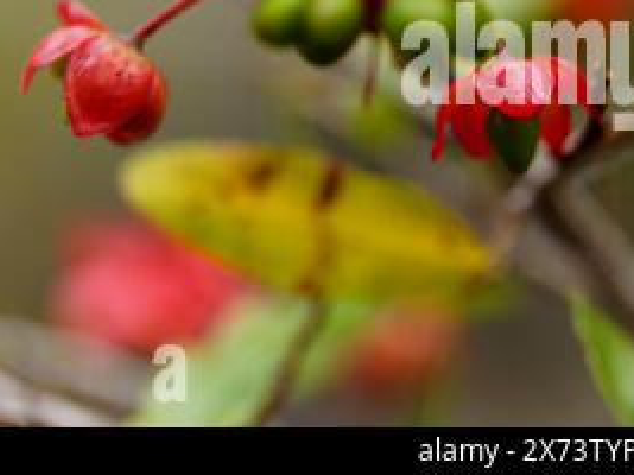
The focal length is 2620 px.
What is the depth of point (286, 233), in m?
0.290
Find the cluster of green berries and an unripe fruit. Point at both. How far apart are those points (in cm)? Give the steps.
Cluster of green berries: at (345, 15), depth ≈ 23.7 cm
Unripe fruit: at (331, 22), depth ≈ 23.7 cm
Offset across the image ≈ 0.1 cm
Depth offset = 23.7 - 23.7 = 0.0 cm
Distance = sqrt(offset across the image^2 + depth offset^2) = sqrt(0.1^2 + 0.0^2) = 0.1 cm
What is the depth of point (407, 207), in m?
0.298
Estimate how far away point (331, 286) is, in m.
0.294
